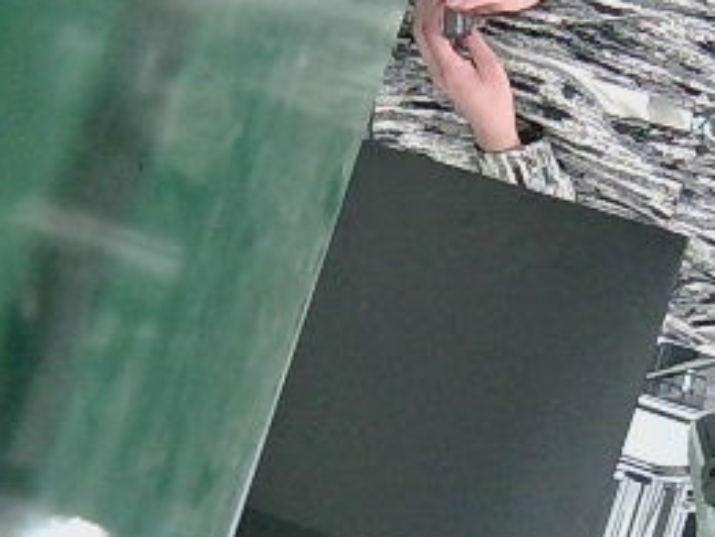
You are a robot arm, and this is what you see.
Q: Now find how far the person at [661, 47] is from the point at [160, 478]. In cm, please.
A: 117.8
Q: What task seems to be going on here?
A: Someone seems to be handling a small grey object near a flat dark panel, though the exact task isn't clear.
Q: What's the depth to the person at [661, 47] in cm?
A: 130.2
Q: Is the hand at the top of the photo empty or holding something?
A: It is holding a small grey object.
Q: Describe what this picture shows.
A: A blurry green surface fills the left side, next to a flat dark grey panel, with a person in black-and-white patterned clothing holding a small grey object at the top.
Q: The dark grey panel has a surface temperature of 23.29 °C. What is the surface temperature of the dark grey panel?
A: 23.29 °C
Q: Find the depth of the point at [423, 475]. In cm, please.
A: 66.3
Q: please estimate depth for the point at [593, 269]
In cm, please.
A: 66.1
